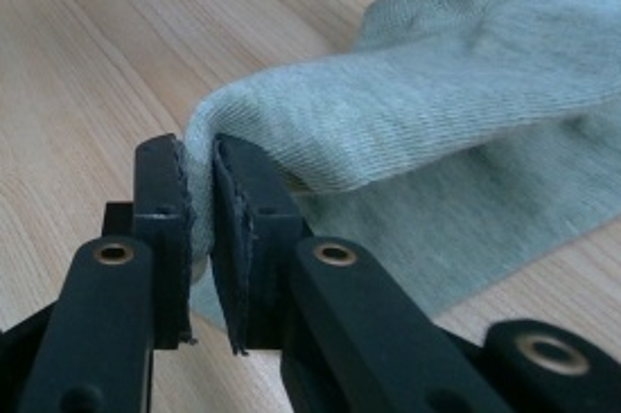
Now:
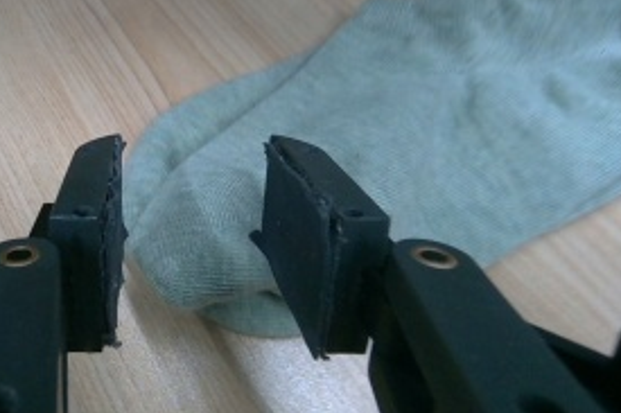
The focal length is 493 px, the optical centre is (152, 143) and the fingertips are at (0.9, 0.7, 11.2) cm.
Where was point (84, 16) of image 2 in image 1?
[110, 73]
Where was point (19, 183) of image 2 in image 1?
[60, 233]
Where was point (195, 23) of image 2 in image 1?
[210, 67]
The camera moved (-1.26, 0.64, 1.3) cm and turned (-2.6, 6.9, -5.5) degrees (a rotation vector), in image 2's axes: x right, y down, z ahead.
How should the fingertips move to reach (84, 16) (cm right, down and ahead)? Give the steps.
In image 1: (110, 73)
Lens distortion: small
With the camera's turn undone = (110, 73) rotated by (2.6, -6.9, 5.5) degrees = (57, 42)
Disparity in x = 57 - 84 = -27 px
Pixels from centre = 57 - 152 = -95 px
Depth = (focal length × move right - pixels from centre × move ahead) / disparity = (493 × (-1.26) - (-95) × 1.3) / (-27) = (-621.18 - (-123.5)) / (-27) = -497.68 / (-27) = 18.4 cm
Right of the camera = (x - centre x) × depth / focal length = (84 - 152) × 18.4 / 493 = -2.5 cm
Down from the camera = (y - centre y) × depth / focal length = (16 - 143) × 18.4 / 493 = -4.7 cm
Offset = (right, down, depth) - fingertips = (-2.5, -4.7, 18.4) - (0.9, 0.7, 11.2) = (-3.4, -5.4, 7.2) cm
Is that point where the fingertips would close? no
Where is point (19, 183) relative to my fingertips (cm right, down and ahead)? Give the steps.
In image 1: (60, 233)
Lens distortion: small
With the camera's turn undone = (60, 233) rotated by (2.6, -6.9, 5.5) degrees = (-10, 200)
Disparity in x = -10 - 19 = -29 px
Pixels from centre = -10 - 152 = -162 px
Depth = (focal length × move right - pixels from centre × move ahead) / disparity = (493 × (-1.26) - (-162) × 1.3) / (-29) = (-621.18 - (-210.6)) / (-29) = -410.58 / (-29) = 14.2 cm
Right of the camera = (x - centre x) × depth / focal length = (19 - 152) × 14.2 / 493 = -3.8 cm
Down from the camera = (y - centre y) × depth / focal length = (183 - 143) × 14.2 / 493 = 1.2 cm
Offset = (right, down, depth) - fingertips = (-3.8, 1.2, 14.2) - (0.9, 0.7, 11.2) = (-4.7, 0.5, 3.0) cm
Is that point where the fingertips would close? no
